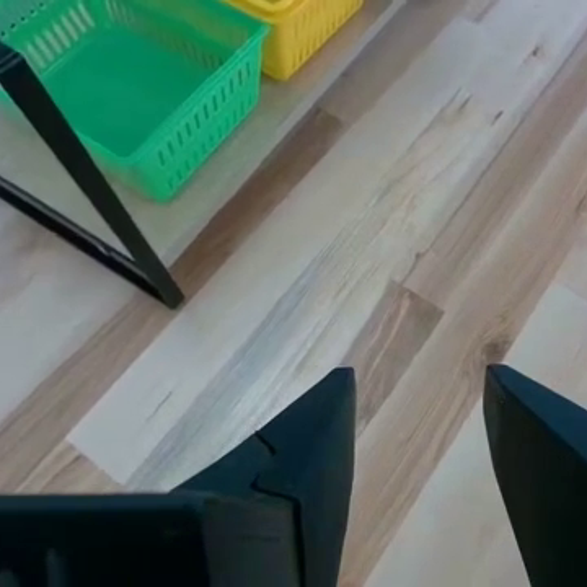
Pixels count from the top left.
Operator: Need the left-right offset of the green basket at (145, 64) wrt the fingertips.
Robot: Left 16.4 centimeters.
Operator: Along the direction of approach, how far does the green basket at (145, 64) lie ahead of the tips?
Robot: 29.3 centimeters.
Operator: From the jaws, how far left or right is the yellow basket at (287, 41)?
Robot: Left 6.0 centimeters.
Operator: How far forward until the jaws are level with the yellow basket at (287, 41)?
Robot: 24.6 centimeters.
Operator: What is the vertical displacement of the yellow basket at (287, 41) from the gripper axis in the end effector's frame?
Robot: Up 9.2 centimeters.
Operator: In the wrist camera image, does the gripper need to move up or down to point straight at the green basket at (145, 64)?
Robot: Up.
